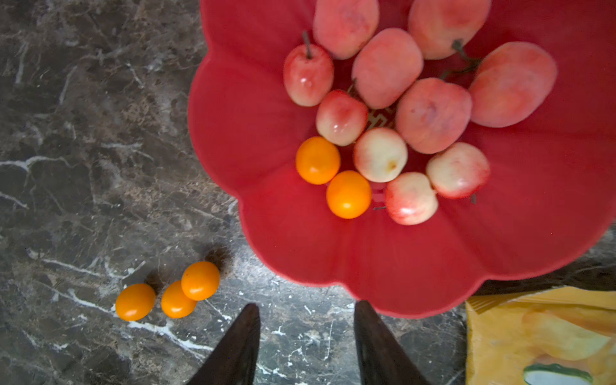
For someone facing the lens head-on, which arm, left or right, would have to reach across their body to touch the red scalloped fruit bowl at 542,213?
A. right B. left
-> A.
Want the red scalloped fruit bowl at 542,213 farther from the image centre? Push it from which side, right or left?
A. left B. right
-> A.
